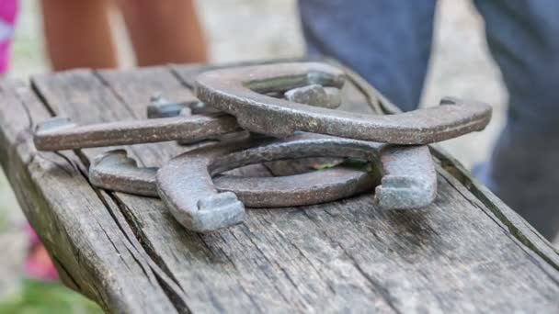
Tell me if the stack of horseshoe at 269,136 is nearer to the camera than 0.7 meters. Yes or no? No.
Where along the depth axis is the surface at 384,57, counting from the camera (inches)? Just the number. 52.1
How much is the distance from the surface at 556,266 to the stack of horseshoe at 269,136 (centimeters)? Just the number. 21.8
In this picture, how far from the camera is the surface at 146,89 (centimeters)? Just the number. 115.8
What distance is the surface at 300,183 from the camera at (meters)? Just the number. 0.913
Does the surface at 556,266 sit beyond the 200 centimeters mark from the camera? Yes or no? No.
